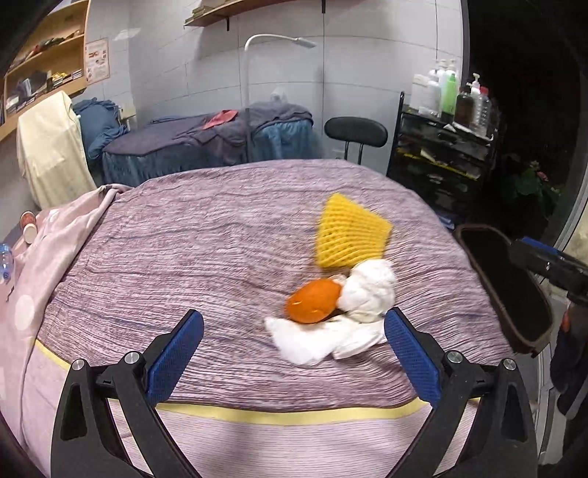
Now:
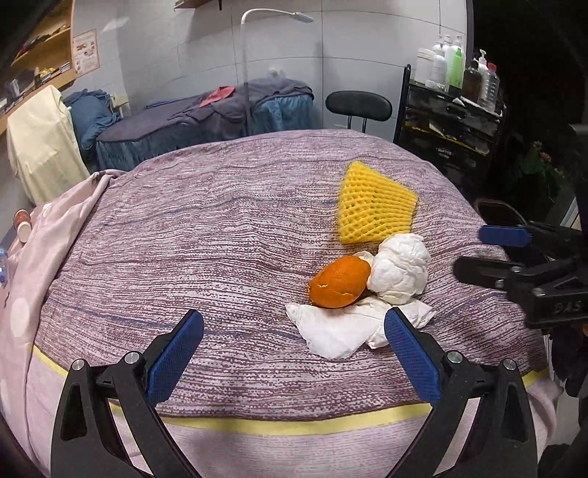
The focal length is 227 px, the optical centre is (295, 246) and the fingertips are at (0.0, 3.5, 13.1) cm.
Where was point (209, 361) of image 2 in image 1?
[196, 359]
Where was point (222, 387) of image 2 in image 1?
[205, 380]
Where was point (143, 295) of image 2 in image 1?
[144, 303]
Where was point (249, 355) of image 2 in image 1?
[229, 356]
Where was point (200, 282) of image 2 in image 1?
[193, 295]
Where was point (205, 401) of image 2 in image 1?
[190, 390]
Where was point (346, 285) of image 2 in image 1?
[318, 304]
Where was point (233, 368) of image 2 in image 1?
[215, 366]
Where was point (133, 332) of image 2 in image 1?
[133, 333]
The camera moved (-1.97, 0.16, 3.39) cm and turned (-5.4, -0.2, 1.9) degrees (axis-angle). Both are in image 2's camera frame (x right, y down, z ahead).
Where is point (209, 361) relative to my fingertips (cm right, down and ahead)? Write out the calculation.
In image 1: (196, 359)
Lens distortion: too large to triangulate
Depth by eye ≈ 13.8 cm
Right of the camera ≈ -6.1 cm
Down from the camera ≈ 8.2 cm
Offset = (right, down, depth) - fingertips = (-6.1, 8.2, 13.8) - (0.0, 3.5, 13.1) = (-6.1, 4.7, 0.7) cm
Between the fingers? no
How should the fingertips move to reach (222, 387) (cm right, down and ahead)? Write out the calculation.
In image 1: (205, 380)
Lens distortion: too large to triangulate
Depth by eye ≈ 12.3 cm
Right of the camera ≈ -4.8 cm
Down from the camera ≈ 9.3 cm
Offset = (right, down, depth) - fingertips = (-4.8, 9.3, 12.3) - (0.0, 3.5, 13.1) = (-4.8, 5.8, -0.8) cm
Between the fingers? no
